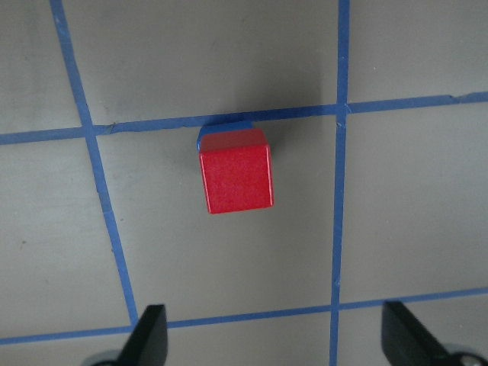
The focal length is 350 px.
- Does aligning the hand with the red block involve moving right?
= Nope
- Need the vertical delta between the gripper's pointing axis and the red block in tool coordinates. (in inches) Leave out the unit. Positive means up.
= +2.7
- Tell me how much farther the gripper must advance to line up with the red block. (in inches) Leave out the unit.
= 3.7
